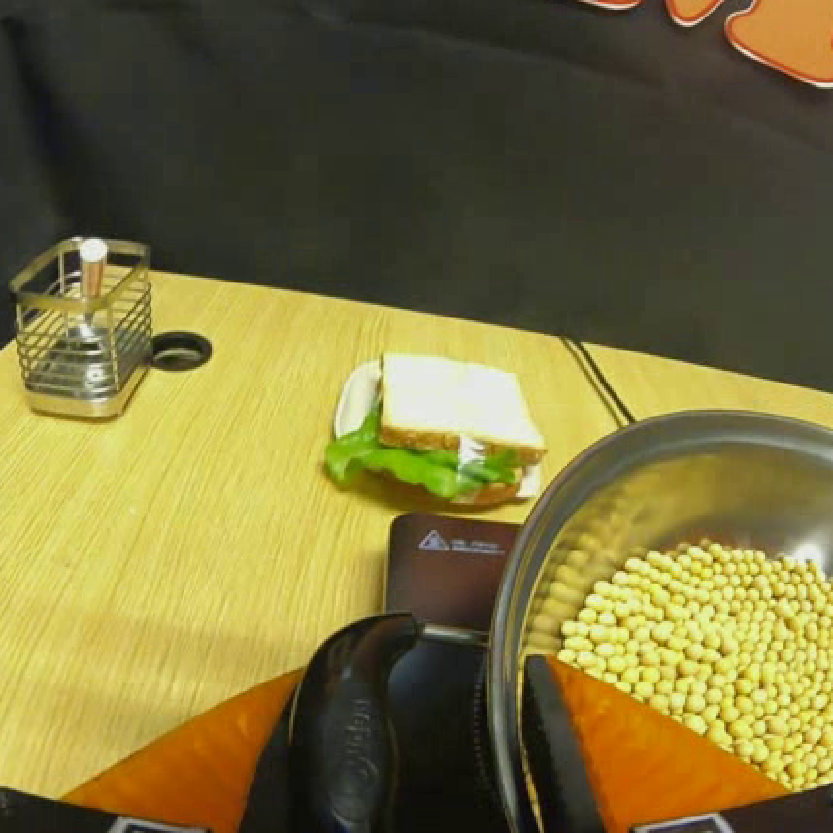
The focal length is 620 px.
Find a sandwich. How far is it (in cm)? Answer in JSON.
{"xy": [451, 439], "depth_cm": 39.9}
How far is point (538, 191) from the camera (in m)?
0.589
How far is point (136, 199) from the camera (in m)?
0.616
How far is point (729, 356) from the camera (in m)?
0.684
